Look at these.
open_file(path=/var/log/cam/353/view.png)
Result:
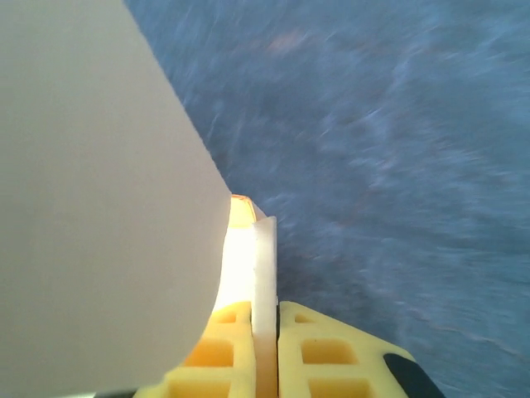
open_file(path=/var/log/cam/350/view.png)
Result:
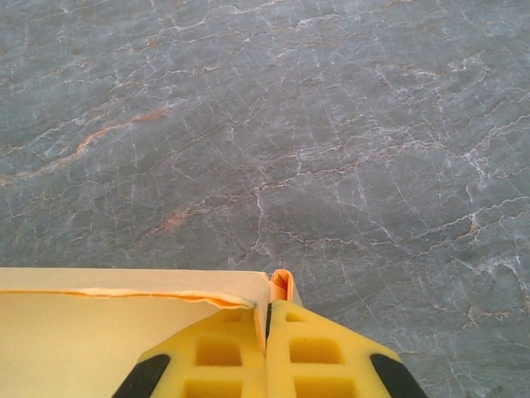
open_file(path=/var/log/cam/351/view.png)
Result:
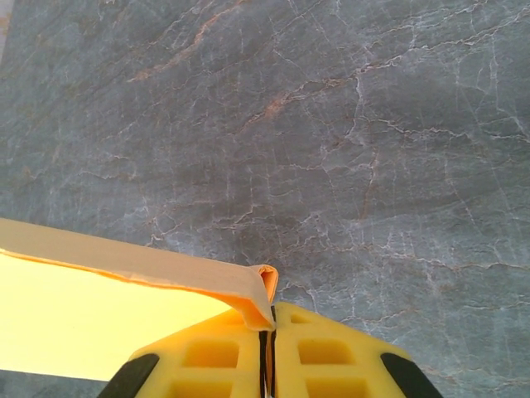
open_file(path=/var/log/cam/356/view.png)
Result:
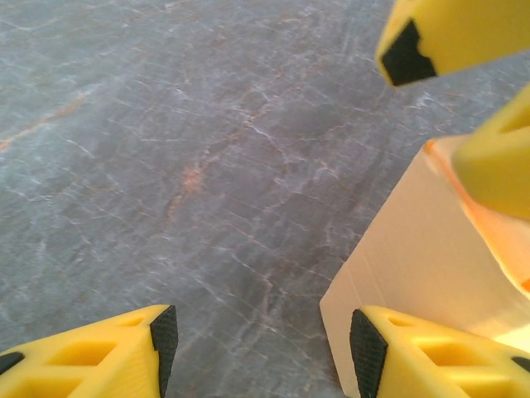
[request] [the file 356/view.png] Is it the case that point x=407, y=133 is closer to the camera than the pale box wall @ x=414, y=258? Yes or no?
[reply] No
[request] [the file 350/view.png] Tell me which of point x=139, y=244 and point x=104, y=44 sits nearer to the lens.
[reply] Point x=139, y=244
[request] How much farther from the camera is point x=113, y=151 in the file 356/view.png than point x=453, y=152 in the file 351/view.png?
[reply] 1.0 inches
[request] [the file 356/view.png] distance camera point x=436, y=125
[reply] 10.0 inches
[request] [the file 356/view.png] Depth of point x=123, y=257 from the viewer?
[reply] 6.3 inches
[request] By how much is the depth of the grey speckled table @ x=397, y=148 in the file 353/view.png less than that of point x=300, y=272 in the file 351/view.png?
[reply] 2.4 inches
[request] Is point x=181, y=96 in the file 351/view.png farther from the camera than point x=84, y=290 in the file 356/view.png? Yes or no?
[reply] Yes
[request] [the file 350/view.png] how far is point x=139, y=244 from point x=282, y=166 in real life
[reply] 4.5 inches
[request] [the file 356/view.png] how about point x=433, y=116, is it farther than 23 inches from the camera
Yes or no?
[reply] No
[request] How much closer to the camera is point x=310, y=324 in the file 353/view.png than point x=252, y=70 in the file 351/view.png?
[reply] 6.8 inches
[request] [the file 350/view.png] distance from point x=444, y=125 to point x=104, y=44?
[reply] 12.5 inches
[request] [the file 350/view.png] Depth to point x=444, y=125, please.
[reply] 9.1 inches
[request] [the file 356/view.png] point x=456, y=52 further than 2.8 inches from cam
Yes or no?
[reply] Yes
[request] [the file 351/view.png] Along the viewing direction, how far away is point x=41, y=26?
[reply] 18.0 inches
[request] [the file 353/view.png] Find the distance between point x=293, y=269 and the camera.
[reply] 5.6 inches
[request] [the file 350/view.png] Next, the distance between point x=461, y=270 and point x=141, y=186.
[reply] 8.8 inches
